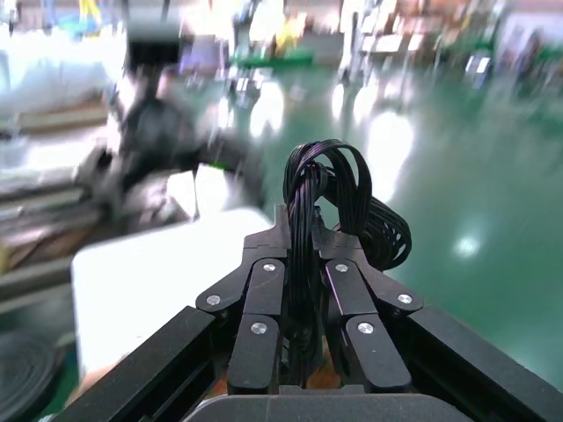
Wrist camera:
Pick the nearer of the spot at (98,282) and the spot at (86,53). Use a full sentence. Comparing the spot at (98,282) and the spot at (86,53), the smaller distance from the camera belongs to the spot at (86,53).
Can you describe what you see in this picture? A black gripper holds a bundle of black cable above a white surface, with a blurry industrial space with a shiny green floor behind it.
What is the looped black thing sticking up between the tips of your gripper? It is a bundle of black cable, coiled and gathered together.
Would you say the spot at (152,291) or the spot at (34,127) is farther from the camera? Use a full sentence. For the spot at (152,291) versus the spot at (34,127), the deeper object is the spot at (34,127).
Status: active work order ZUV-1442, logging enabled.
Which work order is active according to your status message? The active work order is ZUV-1442.
depth of the spot at (67,79)
Use a full sentence. The image puts the spot at (67,79) at a depth of 512 mm.
